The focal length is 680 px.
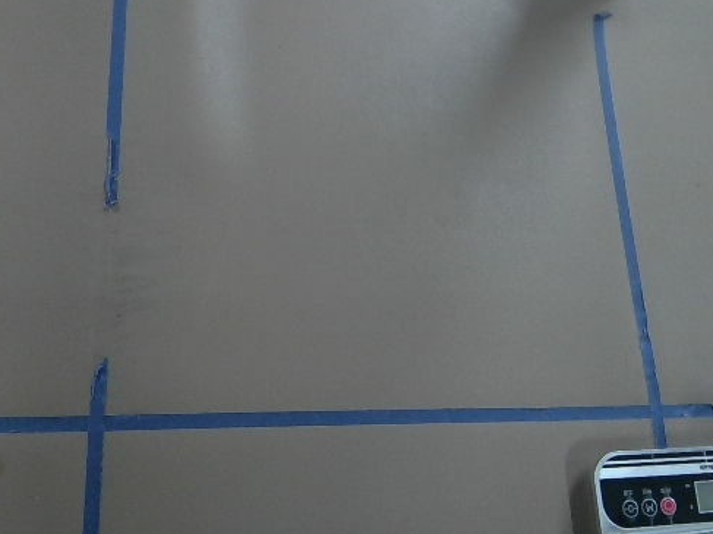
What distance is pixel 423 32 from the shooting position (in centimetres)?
56.4

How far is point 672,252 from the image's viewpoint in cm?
55.7

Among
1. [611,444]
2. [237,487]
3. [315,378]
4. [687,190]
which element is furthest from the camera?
[687,190]

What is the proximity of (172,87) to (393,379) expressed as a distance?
10.55 inches

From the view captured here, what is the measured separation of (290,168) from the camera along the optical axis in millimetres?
505

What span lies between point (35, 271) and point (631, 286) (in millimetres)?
438

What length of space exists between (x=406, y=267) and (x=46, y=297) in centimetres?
24.9

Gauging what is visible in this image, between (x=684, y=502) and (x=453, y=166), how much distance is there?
29.4cm

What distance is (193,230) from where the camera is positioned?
47.7 cm

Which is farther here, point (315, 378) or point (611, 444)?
point (611, 444)

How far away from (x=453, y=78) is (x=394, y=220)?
13.5 cm

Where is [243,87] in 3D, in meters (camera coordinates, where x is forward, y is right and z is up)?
(0.516, -0.085, 0.136)

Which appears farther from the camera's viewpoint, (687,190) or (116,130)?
(687,190)

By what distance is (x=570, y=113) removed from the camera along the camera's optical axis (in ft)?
1.880

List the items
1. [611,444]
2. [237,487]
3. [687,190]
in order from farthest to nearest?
[687,190], [611,444], [237,487]

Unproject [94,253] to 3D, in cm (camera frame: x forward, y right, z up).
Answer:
(45.7, -17.7, 0.9)

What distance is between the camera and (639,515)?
467mm

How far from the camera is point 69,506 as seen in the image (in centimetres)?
41.0

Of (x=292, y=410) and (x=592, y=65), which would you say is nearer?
(x=292, y=410)

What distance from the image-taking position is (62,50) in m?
0.493

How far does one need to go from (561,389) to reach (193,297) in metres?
0.274

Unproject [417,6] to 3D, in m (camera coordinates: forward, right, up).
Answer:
(0.570, 0.050, 0.214)

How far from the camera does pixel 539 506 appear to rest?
1.555 ft
